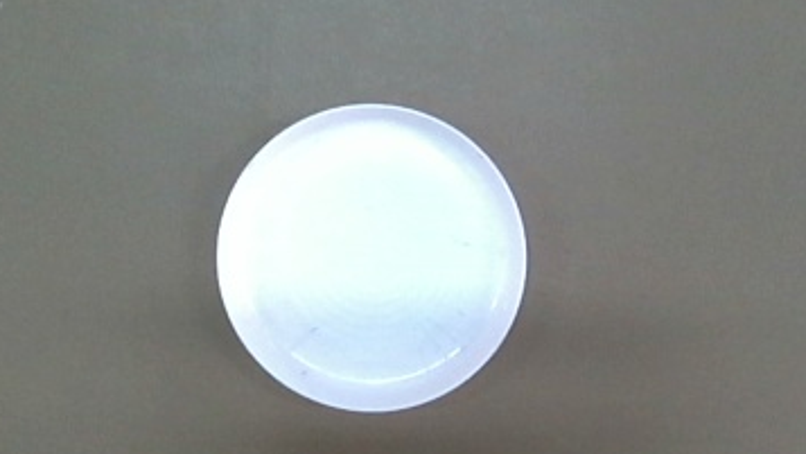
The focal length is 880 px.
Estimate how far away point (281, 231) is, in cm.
53.3
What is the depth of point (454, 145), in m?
0.522
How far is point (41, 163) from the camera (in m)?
0.525
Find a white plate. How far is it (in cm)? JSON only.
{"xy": [369, 240], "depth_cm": 53.8}
